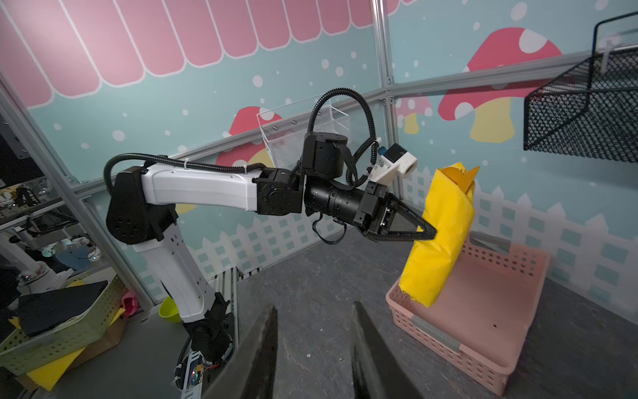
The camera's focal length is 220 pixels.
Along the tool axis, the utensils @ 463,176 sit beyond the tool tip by 23 cm.
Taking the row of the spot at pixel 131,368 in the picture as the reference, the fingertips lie above it.
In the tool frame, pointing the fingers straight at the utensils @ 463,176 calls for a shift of 22 cm to the right and 4 cm down.
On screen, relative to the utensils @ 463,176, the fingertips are lower.
